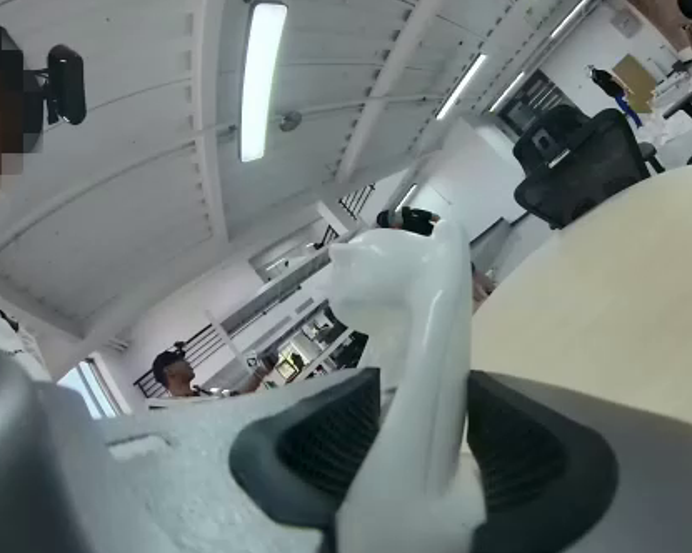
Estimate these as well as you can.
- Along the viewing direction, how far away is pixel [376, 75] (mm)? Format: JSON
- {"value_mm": 2303}
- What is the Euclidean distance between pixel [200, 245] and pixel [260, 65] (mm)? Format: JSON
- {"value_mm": 2193}
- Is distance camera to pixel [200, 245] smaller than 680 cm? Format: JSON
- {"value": true}
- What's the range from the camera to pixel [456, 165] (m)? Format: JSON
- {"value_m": 4.993}
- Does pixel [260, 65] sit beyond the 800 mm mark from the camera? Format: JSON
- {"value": true}
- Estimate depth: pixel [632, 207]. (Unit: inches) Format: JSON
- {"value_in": 15.8}
